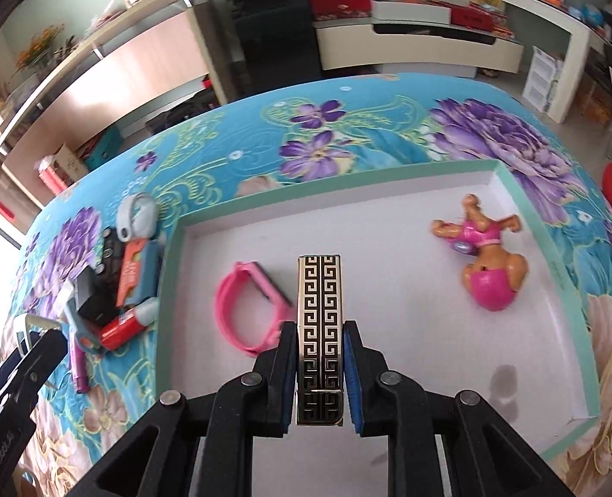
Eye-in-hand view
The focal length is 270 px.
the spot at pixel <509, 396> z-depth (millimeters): 113
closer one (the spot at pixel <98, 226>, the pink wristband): pink wristband
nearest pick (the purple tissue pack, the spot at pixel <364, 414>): Not in view.
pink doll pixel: <485, 259>
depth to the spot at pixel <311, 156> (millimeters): 256
